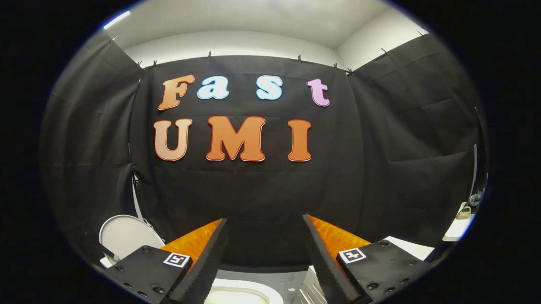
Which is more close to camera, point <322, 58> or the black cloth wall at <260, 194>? black cloth wall at <260, 194>
